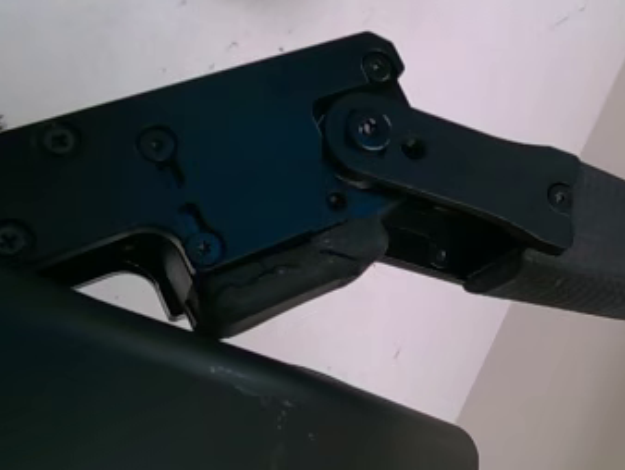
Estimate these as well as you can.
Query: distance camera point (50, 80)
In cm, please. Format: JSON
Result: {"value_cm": 27.0}
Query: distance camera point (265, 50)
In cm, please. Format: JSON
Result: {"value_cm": 35.1}
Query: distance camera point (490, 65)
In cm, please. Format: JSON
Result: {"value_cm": 55.7}
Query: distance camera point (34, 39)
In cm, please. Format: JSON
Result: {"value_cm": 26.1}
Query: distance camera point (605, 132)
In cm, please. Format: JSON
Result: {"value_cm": 123.5}
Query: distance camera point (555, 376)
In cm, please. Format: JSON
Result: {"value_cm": 106.6}
